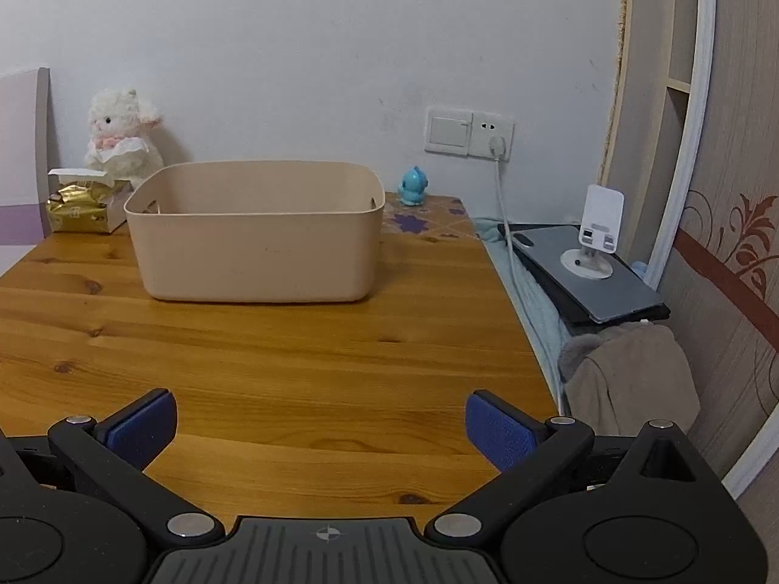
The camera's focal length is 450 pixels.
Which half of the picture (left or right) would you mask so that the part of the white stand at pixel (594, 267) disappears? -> right
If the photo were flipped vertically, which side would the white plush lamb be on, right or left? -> left
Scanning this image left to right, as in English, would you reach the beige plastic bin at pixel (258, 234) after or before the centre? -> before
